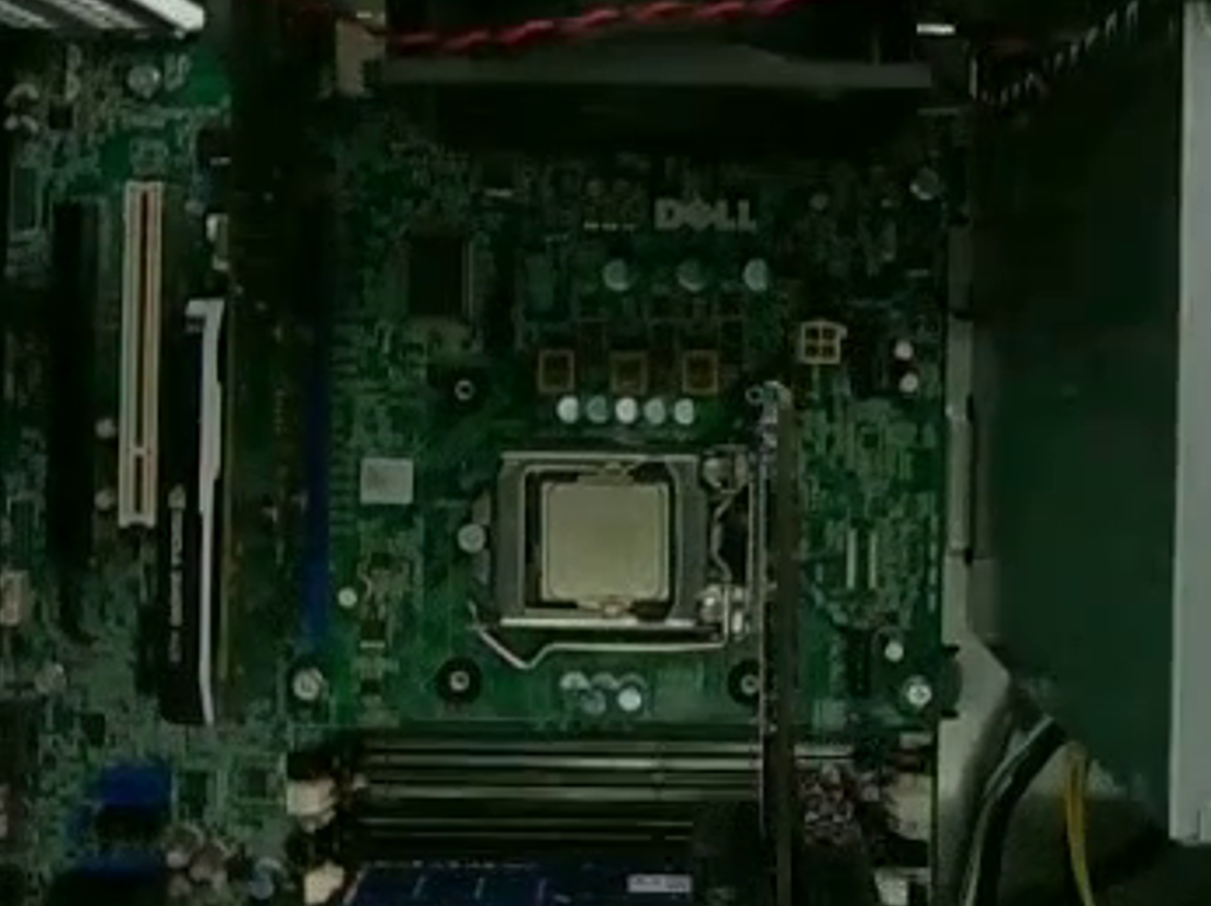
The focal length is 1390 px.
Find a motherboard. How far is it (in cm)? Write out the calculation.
Position in the image: (393, 470)
Opposite edges: (6, 514), (943, 541)
Size in the image = sqrt((943 - 6)**2 + (541 - 514)**2) = 937 px
Physical size ~ 24.2 cm
Distance = focal length * physical size / size in the image = 1390 * 24.2 / 937 = 35.9 cm
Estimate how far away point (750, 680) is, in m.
0.36
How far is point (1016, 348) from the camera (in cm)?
32.5
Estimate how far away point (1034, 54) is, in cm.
30.3
